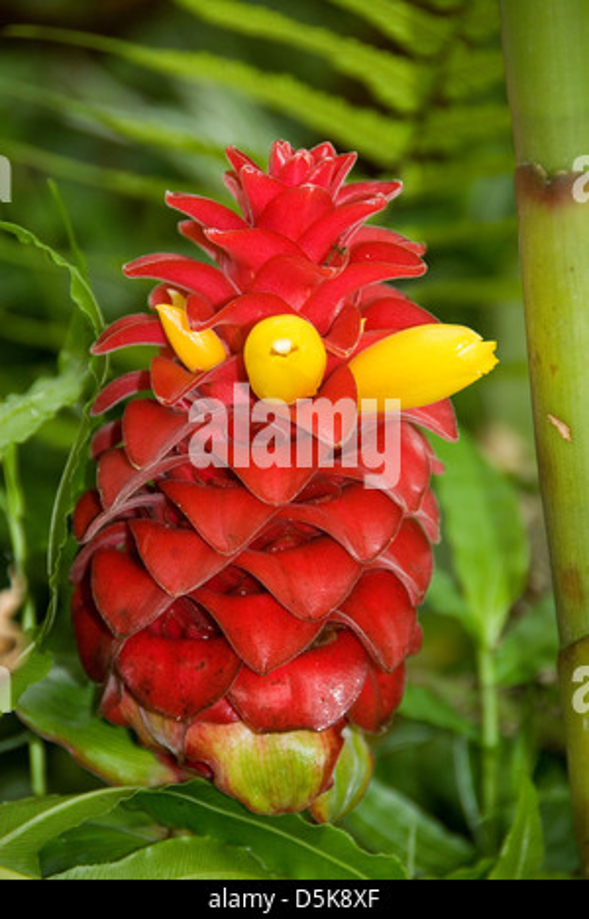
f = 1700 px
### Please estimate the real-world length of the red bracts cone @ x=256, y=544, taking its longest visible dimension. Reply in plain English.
In the real world, the longest dimension of the red bracts cone @ x=256, y=544 is about 0.136 m.

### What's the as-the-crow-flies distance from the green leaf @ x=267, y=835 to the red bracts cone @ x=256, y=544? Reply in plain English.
The vector from the green leaf @ x=267, y=835 to the red bracts cone @ x=256, y=544 has a length of 0.071 m.

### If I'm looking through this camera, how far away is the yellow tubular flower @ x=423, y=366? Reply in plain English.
From the viewpoint of this photo, the yellow tubular flower @ x=423, y=366 is 0.347 m away.

